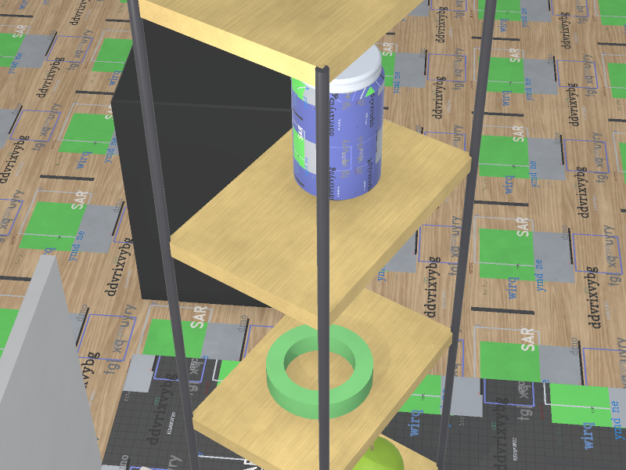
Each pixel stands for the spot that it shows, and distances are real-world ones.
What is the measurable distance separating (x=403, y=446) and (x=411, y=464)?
2.8 centimetres

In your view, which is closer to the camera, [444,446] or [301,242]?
[301,242]

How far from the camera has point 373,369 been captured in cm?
125.3

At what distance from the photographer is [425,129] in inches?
133.12

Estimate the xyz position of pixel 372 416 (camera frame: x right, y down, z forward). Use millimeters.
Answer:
(62, 188, 1206)

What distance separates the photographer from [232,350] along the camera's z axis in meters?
2.767

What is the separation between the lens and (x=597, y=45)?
145.29 inches

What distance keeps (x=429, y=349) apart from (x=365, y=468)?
7.78 inches

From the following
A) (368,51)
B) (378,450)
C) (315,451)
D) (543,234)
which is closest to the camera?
(368,51)

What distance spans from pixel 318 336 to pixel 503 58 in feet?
9.199

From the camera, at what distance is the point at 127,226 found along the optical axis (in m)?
3.089

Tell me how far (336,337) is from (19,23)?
2856mm

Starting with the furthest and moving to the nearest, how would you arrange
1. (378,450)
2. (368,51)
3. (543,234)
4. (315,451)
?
(543,234)
(378,450)
(315,451)
(368,51)

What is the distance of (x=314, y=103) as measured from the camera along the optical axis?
99.8cm

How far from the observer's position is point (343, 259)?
1.017 m

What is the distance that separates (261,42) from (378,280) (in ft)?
7.023

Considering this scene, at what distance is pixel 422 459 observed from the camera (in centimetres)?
147.0

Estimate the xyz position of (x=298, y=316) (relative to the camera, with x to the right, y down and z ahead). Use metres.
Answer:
(-0.012, 0.069, 0.984)

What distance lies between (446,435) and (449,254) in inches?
63.29

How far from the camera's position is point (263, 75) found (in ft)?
8.311

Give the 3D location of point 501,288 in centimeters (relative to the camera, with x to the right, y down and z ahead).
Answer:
(47.3, 13.4, 290.8)

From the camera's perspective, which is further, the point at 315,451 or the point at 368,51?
the point at 315,451
